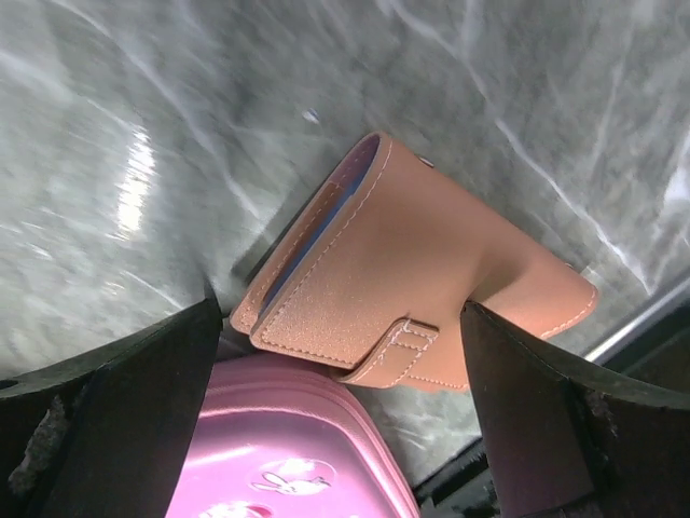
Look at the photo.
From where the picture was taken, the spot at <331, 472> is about 14.8 centimeters away.
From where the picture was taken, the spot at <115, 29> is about 9.3 centimeters away.
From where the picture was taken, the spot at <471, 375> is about 13.3 centimeters away.
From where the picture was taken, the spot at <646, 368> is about 19.1 centimeters away.
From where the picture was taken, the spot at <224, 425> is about 13.5 centimeters away.
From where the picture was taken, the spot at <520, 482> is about 9.5 centimeters away.
